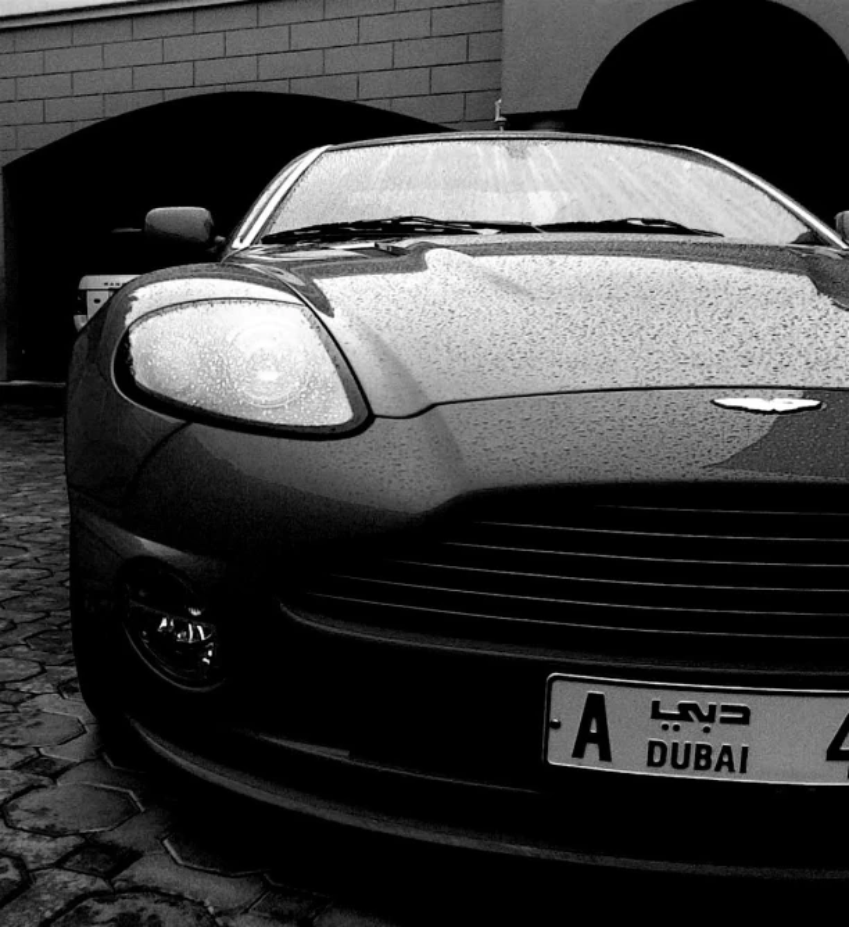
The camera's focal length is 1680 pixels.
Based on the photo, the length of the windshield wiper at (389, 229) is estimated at 58 centimetres.
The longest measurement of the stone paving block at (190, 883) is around 21 centimetres.
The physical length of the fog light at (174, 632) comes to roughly 19 centimetres.
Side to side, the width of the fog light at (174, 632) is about 12 centimetres.
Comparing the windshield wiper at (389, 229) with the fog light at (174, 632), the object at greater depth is the windshield wiper.
